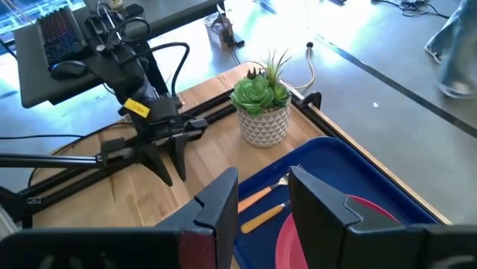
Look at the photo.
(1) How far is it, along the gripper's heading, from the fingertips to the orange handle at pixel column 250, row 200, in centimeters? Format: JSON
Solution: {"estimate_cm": 35.6}
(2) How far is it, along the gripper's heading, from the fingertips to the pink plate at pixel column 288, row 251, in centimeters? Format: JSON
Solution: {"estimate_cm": 25.4}
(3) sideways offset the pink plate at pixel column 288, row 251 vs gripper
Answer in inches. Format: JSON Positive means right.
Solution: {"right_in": 3.0}
